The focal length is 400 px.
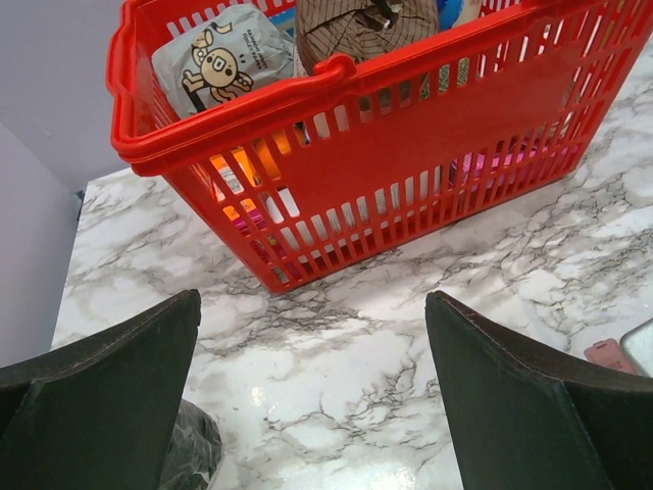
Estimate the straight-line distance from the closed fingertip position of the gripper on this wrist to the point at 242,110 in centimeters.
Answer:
14.9

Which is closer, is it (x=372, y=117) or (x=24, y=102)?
(x=372, y=117)

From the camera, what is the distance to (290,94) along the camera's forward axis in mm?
246

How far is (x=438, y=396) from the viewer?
34.7cm

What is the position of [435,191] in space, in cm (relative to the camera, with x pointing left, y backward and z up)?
(-10.5, -39.5, 5.8)

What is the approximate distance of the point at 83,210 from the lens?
2.068 ft

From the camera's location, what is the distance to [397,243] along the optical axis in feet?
1.45

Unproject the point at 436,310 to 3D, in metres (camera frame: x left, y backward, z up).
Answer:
(-0.036, -0.136, -0.021)

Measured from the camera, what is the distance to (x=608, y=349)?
0.31 meters

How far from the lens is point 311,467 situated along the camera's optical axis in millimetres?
335

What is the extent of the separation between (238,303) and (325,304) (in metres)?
0.10

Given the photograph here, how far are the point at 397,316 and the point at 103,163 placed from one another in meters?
0.56

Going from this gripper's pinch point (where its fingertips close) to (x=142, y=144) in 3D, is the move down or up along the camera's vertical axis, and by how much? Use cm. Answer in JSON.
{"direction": "up", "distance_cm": 8.3}

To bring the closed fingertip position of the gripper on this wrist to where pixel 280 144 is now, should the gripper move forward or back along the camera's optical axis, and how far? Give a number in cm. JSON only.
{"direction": "forward", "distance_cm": 14.4}

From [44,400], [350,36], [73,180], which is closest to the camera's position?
[44,400]

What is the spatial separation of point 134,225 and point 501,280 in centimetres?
49.7

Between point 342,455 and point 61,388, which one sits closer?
point 61,388

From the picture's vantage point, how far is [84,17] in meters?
0.52

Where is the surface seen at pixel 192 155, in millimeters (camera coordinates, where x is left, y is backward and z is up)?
(88, -256, 60)

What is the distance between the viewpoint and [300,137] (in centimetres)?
32.0

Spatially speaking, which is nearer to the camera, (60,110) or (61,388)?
(61,388)

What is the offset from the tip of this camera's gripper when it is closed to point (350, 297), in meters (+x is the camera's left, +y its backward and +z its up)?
(-0.029, -0.279, -0.032)

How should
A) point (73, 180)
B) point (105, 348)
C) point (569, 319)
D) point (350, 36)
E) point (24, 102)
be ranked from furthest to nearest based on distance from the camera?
point (73, 180) → point (24, 102) → point (569, 319) → point (350, 36) → point (105, 348)

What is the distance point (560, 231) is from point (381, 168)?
0.736 ft

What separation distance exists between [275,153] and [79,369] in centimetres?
23.0

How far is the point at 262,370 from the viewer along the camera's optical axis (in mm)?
399

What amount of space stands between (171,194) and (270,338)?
1.025ft
